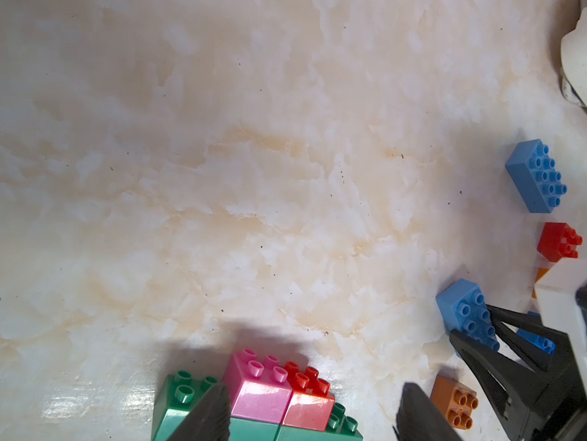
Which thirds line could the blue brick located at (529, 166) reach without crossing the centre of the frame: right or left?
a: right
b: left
a

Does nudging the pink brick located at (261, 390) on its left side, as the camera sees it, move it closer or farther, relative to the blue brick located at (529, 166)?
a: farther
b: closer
b

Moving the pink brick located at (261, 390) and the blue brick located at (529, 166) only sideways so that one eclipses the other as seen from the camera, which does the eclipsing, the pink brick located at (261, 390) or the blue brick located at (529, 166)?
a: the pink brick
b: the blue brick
a

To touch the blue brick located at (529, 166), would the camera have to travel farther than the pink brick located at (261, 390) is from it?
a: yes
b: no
a

